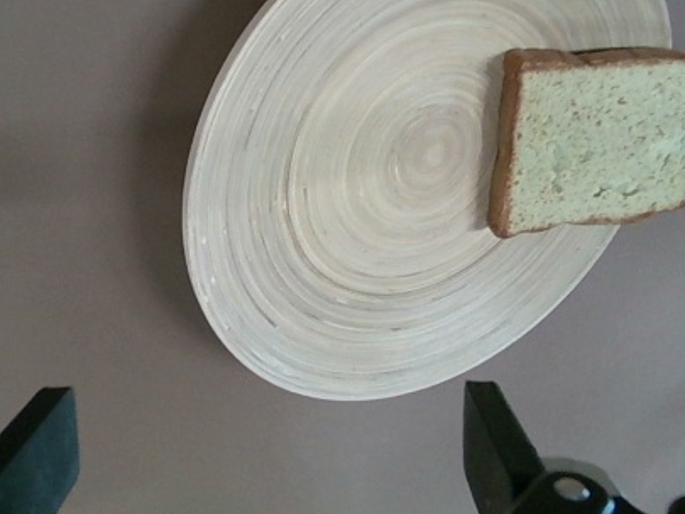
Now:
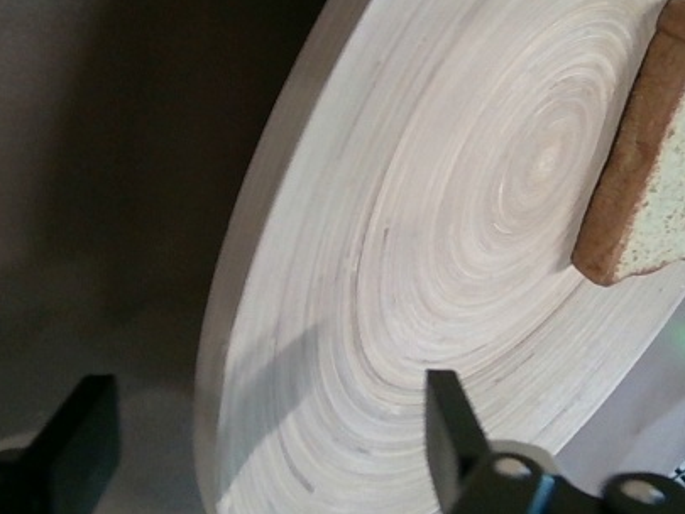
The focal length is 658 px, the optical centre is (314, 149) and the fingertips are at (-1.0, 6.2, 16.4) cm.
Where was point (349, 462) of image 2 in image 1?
[304, 320]
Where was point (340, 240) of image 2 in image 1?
[266, 191]
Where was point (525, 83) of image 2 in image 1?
[391, 109]
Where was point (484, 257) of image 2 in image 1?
[397, 213]
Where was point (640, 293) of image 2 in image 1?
[559, 250]
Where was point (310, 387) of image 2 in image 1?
[264, 266]
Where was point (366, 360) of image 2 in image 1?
[310, 263]
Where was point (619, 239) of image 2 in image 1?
[504, 206]
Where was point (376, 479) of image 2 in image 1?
[328, 337]
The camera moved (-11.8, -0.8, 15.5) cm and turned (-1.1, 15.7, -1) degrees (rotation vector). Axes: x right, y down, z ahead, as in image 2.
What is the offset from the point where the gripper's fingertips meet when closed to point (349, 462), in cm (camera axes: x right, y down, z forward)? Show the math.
Same point in image 1: (304, 320)
Lens distortion: small
Without the rotation = (304, 320) rotated by (1.1, -15.7, 1) degrees = (116, 312)
Shift in x = 116 - 349 = -233 px
Pixels from centre = 116 - 314 = -198 px
Depth = (focal length · move right - pixels from centre · move ahead) / shift = (658 · (-11.8) - (-198) · 15.5) / (-233) = (-7764.4 - (-3069)) / (-233) = -4695.4 / (-233) = 20.2 cm
Right of the camera = (x - centre x) · depth / focal length = (349 - 314) · 20.2 / 658 = 1.1 cm
Down from the camera = (y - centre y) · depth / focal length = (462 - 149) · 20.2 / 658 = 9.6 cm
From the fingertips = (right, down, depth) - fingertips = (1.1, 9.6, 20.2) - (-1.0, 6.2, 16.4) = (2.1, 3.4, 3.8) cm
If I closed now, would that point be between the fingertips? no
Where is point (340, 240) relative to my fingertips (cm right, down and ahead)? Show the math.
Same point in image 1: (266, 191)
Lens distortion: small
Without the rotation = (266, 191) rotated by (1.1, -15.7, 1) degrees = (76, 178)
Shift in x = 76 - 340 = -264 px
Pixels from centre = 76 - 314 = -238 px
Depth = (focal length · move right - pixels from centre · move ahead) / shift = (658 · (-11.8) - (-238) · 15.5) / (-264) = (-7764.4 - (-3689)) / (-264) = -4075.4 / (-264) = 15.4 cm
Right of the camera = (x - centre x) · depth / focal length = (340 - 314) · 15.4 / 658 = 0.6 cm
Down from the camera = (y - centre y) · depth / focal length = (240 - 149) · 15.4 / 658 = 2.1 cm
From the fingertips = (right, down, depth) - fingertips = (0.6, 2.1, 15.4) - (-1.0, 6.2, 16.4) = (1.6, -4.1, -1.0) cm
If I closed now, would that point be between the fingertips? no
